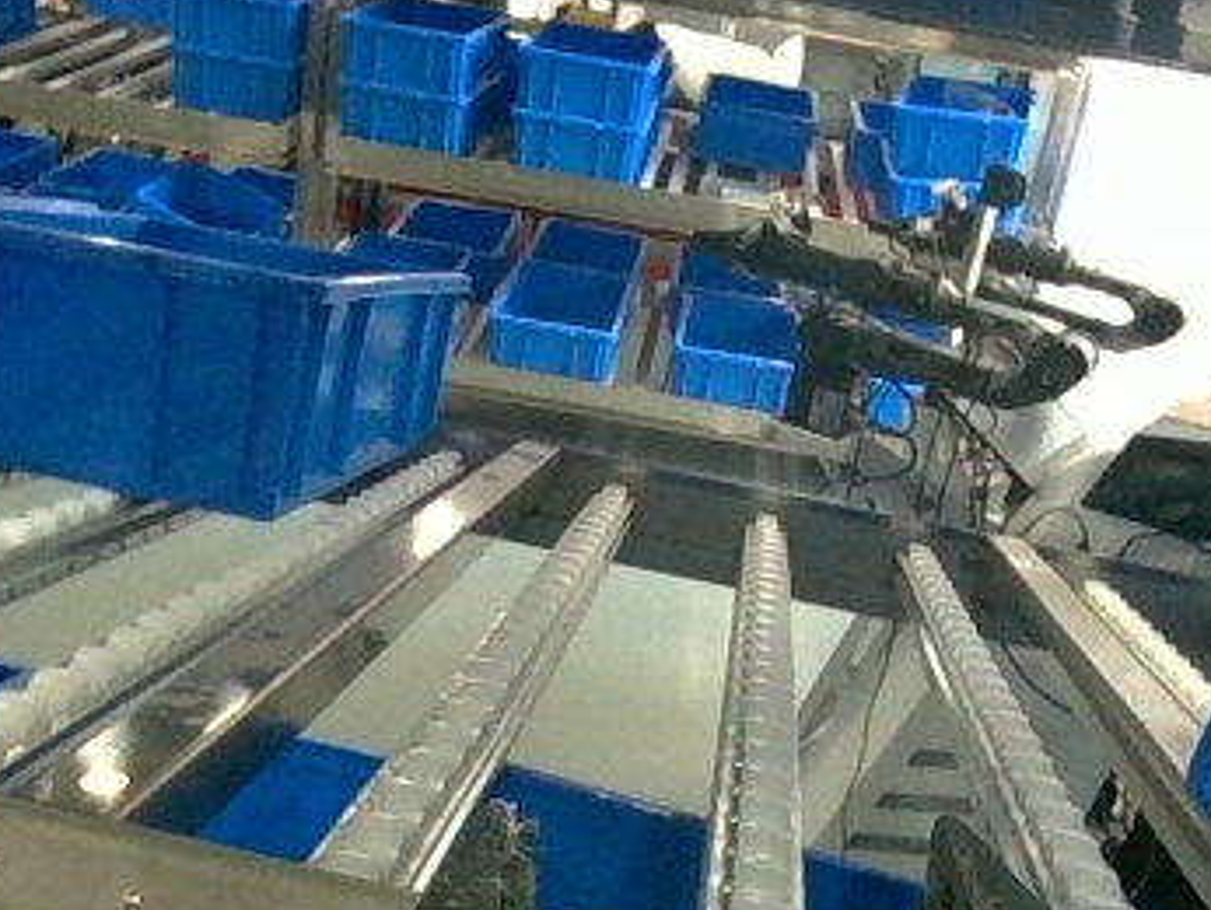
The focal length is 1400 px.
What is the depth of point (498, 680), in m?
0.720
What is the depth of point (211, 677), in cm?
59.6
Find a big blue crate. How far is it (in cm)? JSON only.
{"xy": [225, 369], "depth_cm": 89.7}
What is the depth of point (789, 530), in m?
1.248
